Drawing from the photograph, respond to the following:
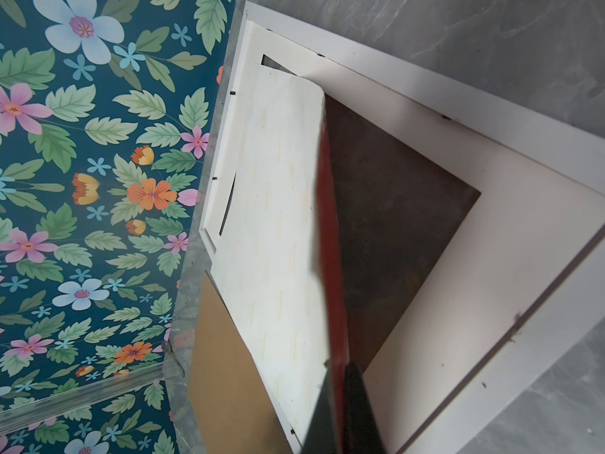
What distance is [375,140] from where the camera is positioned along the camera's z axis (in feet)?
0.719

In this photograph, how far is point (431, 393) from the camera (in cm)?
17.9

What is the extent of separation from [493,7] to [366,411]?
0.208m

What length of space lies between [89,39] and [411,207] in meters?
0.507

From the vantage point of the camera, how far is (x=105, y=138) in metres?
0.511

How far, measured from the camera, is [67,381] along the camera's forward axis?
80.5 cm

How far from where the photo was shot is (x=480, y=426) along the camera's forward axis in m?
0.154

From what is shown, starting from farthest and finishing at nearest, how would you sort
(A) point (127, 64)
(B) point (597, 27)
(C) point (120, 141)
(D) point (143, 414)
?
(D) point (143, 414)
(C) point (120, 141)
(A) point (127, 64)
(B) point (597, 27)

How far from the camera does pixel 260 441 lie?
39.4 centimetres

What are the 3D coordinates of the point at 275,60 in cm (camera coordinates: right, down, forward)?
(-2.9, -18.1, 31.8)

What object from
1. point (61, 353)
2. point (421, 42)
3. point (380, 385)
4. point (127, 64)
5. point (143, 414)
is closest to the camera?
point (421, 42)

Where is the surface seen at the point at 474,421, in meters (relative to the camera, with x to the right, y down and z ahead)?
(0.107, 0.114, 0.157)

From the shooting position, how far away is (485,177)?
0.151m

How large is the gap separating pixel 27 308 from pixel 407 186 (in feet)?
2.577

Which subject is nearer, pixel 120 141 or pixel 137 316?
pixel 120 141

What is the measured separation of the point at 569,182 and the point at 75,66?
595 mm

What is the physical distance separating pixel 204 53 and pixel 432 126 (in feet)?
1.502

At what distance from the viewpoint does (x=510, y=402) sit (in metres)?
0.145

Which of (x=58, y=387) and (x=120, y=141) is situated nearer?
(x=120, y=141)

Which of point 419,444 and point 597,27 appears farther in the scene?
point 419,444

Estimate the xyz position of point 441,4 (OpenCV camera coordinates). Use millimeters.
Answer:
(95, -142, 170)

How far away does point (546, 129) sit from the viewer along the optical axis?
0.125 meters

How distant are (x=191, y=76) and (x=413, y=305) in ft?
1.681
